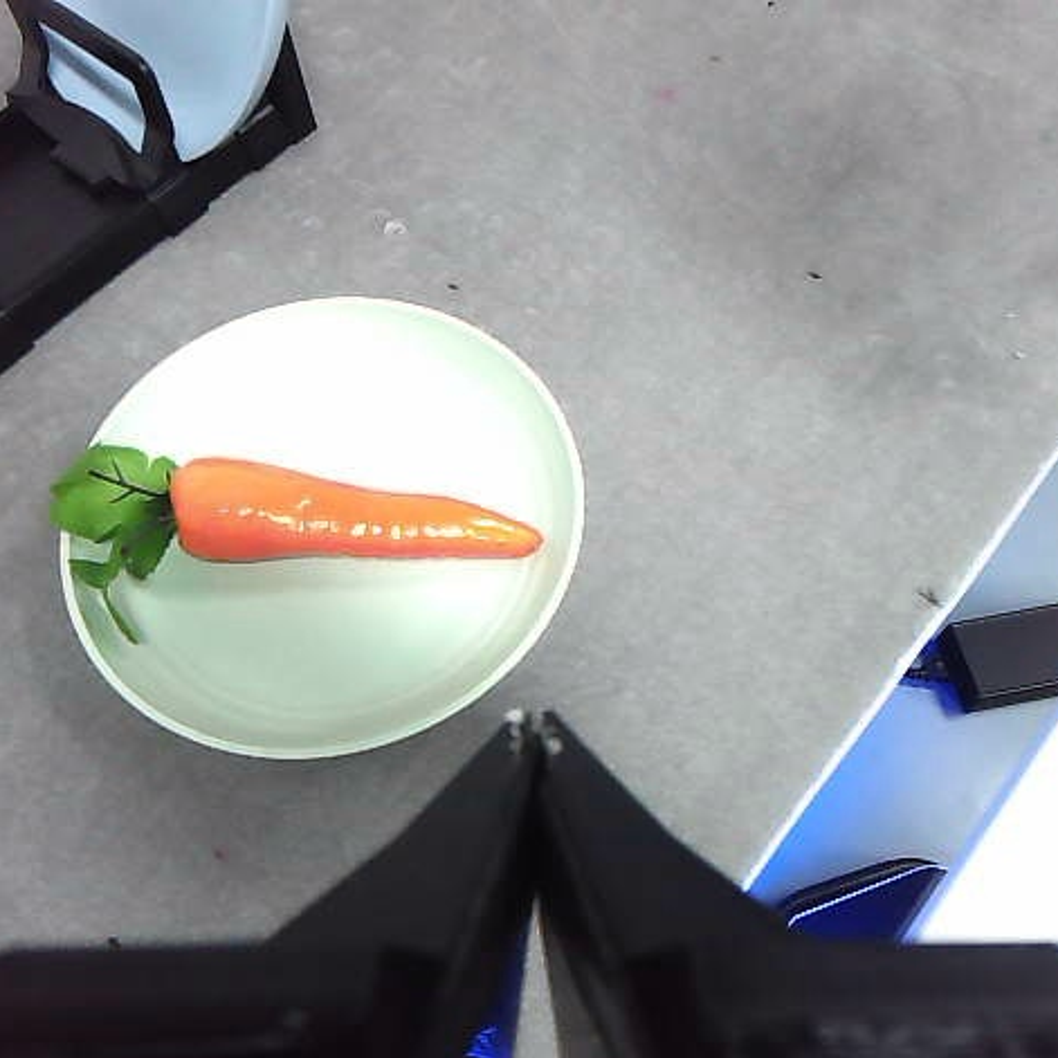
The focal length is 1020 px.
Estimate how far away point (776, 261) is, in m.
0.474
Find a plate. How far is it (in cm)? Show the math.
Position in the image: (295, 657)
Edge pixels: (250, 754), (400, 304)
Apparent size = √((400 − 250)² + (754 − 304)²) = 474 px
Actual size ≈ 19.3 cm
Depth = focal length × actual size ÷ apparent size = 1020 × 19.3 ÷ 474 = 41.5 cm
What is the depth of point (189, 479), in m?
0.383
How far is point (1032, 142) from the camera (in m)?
0.500
